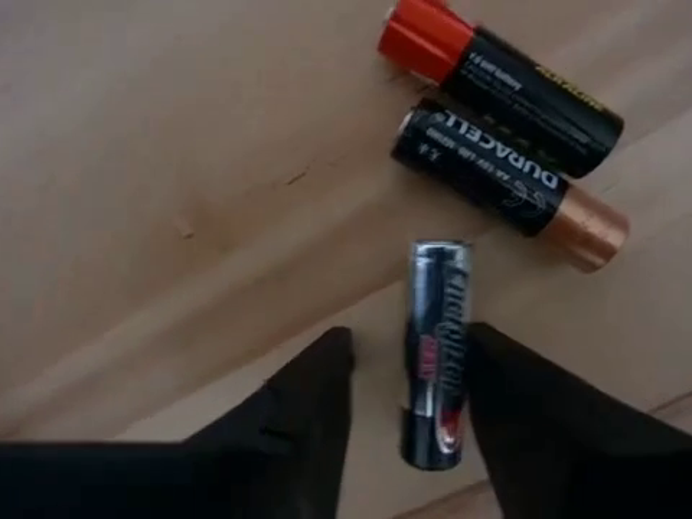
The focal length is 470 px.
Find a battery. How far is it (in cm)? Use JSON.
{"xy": [561, 124], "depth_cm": 8.5}
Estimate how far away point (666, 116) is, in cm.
9.4
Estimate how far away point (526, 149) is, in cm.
8.9
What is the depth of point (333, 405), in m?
0.08
